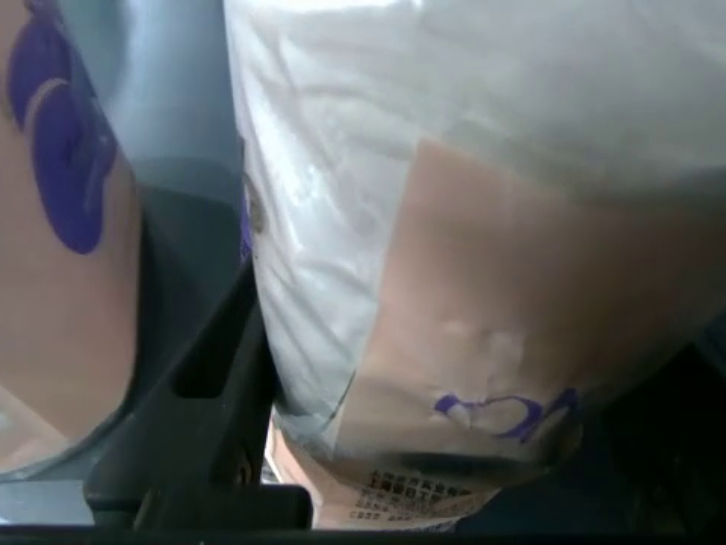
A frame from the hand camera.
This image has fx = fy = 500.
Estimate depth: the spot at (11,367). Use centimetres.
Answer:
Roughly 14.0 cm.
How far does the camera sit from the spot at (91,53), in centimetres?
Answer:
Maybe 33.6 cm.
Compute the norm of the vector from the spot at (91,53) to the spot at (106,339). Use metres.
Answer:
That's roughly 0.249 m.
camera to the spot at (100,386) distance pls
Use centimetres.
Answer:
Close to 17.7 cm.
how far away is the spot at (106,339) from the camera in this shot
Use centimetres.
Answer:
The camera is 17.6 cm from the spot at (106,339).
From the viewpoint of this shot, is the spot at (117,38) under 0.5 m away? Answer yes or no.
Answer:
Yes.
